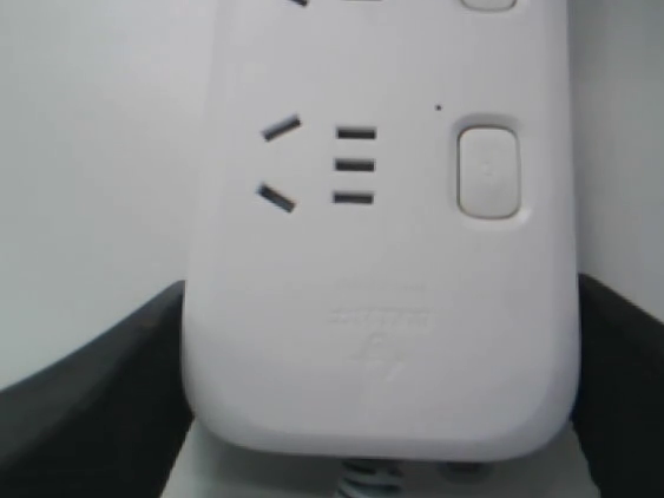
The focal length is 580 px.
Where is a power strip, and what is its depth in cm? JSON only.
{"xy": [379, 273], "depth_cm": 9.8}
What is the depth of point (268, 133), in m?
0.11
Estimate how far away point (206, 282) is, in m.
0.10
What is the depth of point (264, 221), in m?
0.10
